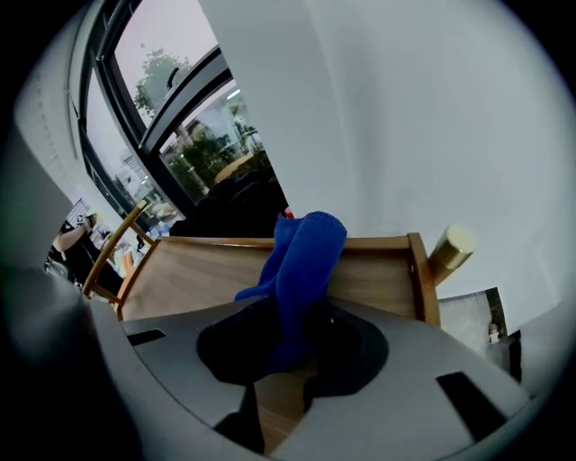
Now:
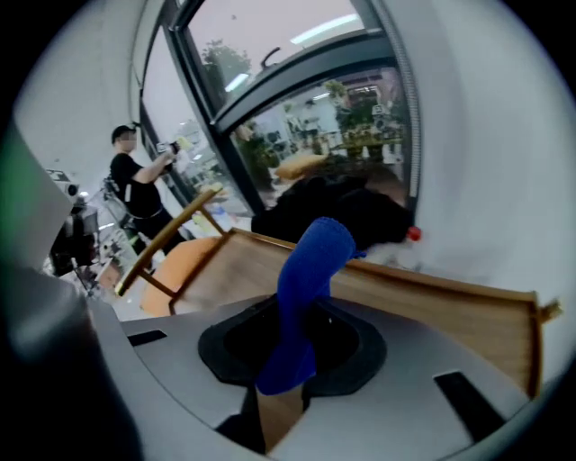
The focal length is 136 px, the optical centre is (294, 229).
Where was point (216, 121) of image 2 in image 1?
[142, 144]
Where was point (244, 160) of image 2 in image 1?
[175, 175]
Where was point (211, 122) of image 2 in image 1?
[139, 146]
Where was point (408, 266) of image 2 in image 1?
hidden
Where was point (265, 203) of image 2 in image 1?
hidden
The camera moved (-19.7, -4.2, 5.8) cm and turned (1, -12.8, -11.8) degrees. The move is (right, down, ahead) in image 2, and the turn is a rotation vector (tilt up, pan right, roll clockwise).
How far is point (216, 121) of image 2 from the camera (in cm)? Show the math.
In image 1: (142, 144)
Lens distortion: too large to triangulate
Depth ≈ 56.0 cm
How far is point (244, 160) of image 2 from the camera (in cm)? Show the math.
In image 1: (175, 175)
Lens distortion: too large to triangulate
Depth ≈ 79.4 cm
